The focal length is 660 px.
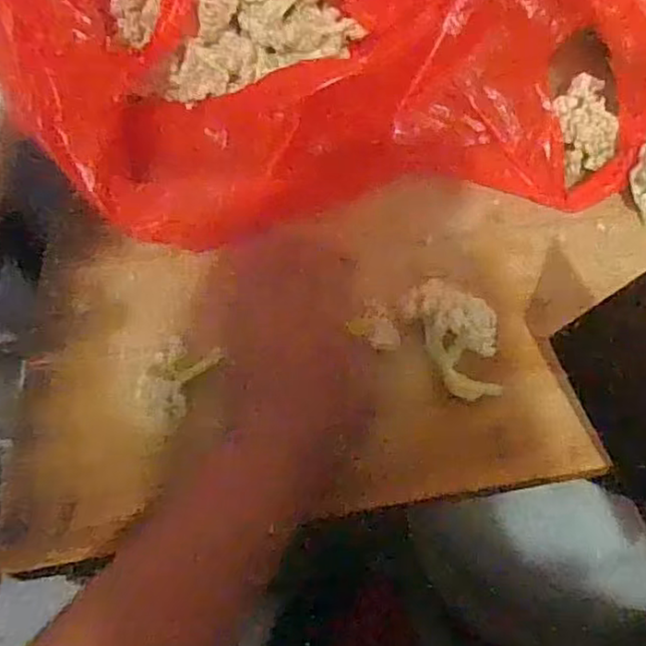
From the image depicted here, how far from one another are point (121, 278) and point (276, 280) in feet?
0.448

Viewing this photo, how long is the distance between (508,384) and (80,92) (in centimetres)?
33.8

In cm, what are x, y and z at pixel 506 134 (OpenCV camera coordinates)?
(15.3, -15.6, 52.2)

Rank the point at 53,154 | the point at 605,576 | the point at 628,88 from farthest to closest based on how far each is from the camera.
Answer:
the point at 605,576
the point at 628,88
the point at 53,154

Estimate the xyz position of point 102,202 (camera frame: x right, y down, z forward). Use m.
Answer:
(-0.134, -0.076, 0.421)

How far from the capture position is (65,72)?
1.343 feet

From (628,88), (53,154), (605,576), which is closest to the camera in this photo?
(53,154)

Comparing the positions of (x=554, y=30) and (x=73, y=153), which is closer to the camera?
(x=73, y=153)

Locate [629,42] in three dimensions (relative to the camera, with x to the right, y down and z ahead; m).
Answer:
(0.233, -0.212, 0.459)

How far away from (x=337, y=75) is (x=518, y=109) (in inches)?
6.23

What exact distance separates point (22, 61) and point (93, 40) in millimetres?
51

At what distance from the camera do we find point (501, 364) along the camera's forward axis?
466 mm

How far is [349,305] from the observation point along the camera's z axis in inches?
18.97

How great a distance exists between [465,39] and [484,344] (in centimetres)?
26.5

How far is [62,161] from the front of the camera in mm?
406

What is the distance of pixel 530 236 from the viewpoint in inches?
20.49

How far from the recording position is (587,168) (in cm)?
53.7

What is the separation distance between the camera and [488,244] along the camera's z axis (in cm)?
52.3

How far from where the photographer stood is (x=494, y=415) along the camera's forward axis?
458 mm

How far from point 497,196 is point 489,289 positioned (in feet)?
0.280

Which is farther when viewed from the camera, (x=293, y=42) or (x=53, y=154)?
(x=293, y=42)

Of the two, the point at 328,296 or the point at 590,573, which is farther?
the point at 590,573

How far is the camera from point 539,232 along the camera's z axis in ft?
1.707
